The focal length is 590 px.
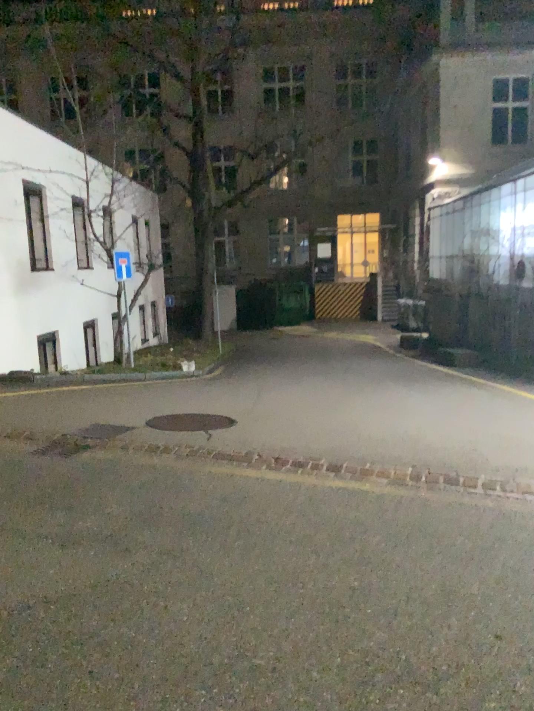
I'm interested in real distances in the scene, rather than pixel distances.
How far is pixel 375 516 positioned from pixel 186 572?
4.49ft

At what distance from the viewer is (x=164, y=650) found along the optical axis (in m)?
2.52

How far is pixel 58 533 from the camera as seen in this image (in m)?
3.61

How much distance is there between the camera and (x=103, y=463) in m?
4.86

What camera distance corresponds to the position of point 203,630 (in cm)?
265

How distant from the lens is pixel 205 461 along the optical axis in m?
4.97

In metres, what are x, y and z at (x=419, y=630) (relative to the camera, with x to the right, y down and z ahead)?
(0.70, 1.28, 2.66)

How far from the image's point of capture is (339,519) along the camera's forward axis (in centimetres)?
385

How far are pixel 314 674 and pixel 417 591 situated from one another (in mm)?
821

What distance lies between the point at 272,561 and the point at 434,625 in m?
0.94

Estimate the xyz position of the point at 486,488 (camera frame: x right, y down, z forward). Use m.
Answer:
(1.61, 1.03, 4.29)

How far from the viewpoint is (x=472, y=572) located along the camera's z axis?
3172mm

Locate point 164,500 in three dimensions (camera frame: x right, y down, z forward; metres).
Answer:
(-0.72, 1.08, 4.16)

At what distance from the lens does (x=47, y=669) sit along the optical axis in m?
2.39

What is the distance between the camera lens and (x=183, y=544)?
3.48 m

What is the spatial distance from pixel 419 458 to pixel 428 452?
0.15 meters
